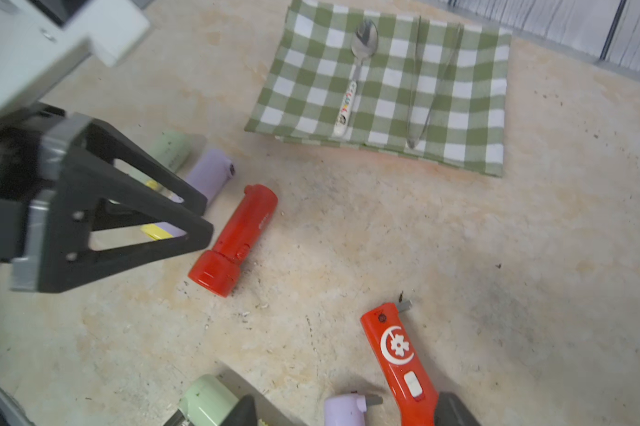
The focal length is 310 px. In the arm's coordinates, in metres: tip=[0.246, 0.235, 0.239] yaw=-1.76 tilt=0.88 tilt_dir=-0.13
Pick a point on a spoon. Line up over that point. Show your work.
Spoon: pixel (366, 33)
Spot straight below the gripper: (367, 381)
Offset right in the picture ≈ 0.004 m
Offset up in the picture ≈ 0.404 m
Picture right, in the arm's axes = (cos(yaw), sin(yaw)) = (cos(-1.76), sin(-1.76)) = (-0.188, -0.982)
Picture up, in the arm's axes = (-sin(yaw), cos(yaw)) = (0.982, -0.188)
Move = offset right × picture right + offset up × picture up = 0.004 × (-0.188, -0.982) + 0.404 × (0.982, -0.188) = (0.396, -0.080) m
Target = tip + move = (0.246, 0.235) + (0.396, -0.080) = (0.642, 0.155) m
Distance to move = √(0.396² + (-0.080)²) = 0.404 m
Lined up before the move (within 0.02 m)? 0.404 ≥ 0.02, so no
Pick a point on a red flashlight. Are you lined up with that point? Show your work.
Red flashlight: pixel (214, 271)
Spot straight below the gripper: (367, 381)
Offset right in the picture ≈ -0.151 m
Offset up in the picture ≈ 0.092 m
Picture right, in the arm's axes = (cos(yaw), sin(yaw)) = (cos(-1.76), sin(-1.76)) = (-0.188, -0.982)
Picture up, in the arm's axes = (-sin(yaw), cos(yaw)) = (0.982, -0.188)
Move = offset right × picture right + offset up × picture up = -0.151 × (-0.188, -0.982) + 0.092 × (0.982, -0.188) = (0.119, 0.131) m
Target = tip + move = (0.246, 0.235) + (0.119, 0.131) = (0.365, 0.366) m
Distance to move = √(0.119² + 0.131²) = 0.177 m
Lined up (within 0.02 m)? 0.177 ≥ 0.02, so no
